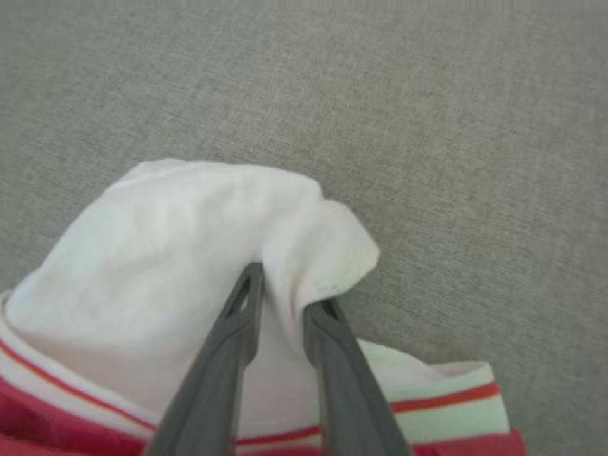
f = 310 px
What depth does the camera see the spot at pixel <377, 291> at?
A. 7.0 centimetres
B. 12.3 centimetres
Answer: B. 12.3 centimetres
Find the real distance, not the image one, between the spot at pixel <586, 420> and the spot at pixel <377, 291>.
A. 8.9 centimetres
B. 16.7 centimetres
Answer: A. 8.9 centimetres
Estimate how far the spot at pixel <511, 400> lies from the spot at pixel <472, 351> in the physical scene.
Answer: 2.2 centimetres
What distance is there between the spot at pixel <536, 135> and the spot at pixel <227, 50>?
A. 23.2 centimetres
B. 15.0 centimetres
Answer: B. 15.0 centimetres
